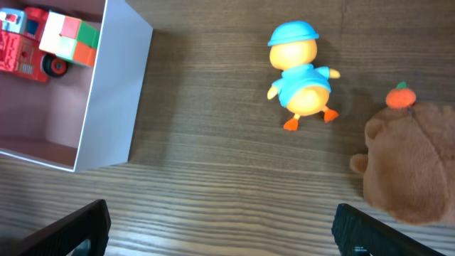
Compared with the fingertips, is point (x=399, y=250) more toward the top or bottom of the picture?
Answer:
bottom
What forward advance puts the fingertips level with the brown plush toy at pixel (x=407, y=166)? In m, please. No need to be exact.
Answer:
0.09 metres
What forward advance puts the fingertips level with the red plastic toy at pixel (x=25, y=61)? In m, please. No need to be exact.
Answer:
0.22 metres
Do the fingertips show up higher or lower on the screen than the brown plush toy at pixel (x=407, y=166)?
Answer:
lower
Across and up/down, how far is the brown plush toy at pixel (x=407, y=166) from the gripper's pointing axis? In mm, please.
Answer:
right 155 millimetres, then down 41 millimetres
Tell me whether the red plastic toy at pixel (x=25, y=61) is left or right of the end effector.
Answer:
left
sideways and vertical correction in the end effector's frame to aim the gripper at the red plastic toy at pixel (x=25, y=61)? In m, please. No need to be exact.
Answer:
left 0.25 metres, then up 0.03 metres
